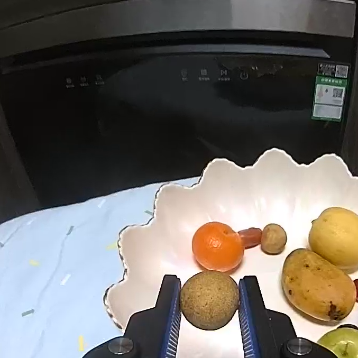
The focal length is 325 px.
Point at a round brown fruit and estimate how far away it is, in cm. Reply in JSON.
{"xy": [208, 298], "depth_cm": 10.9}
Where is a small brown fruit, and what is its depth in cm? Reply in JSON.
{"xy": [274, 238], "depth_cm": 29.6}
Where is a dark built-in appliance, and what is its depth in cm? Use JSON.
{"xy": [171, 107], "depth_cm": 46.3}
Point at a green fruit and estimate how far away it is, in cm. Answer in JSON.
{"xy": [345, 347], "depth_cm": 18.5}
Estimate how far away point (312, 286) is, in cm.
23.8
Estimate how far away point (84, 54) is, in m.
0.421
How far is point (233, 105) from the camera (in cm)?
44.4
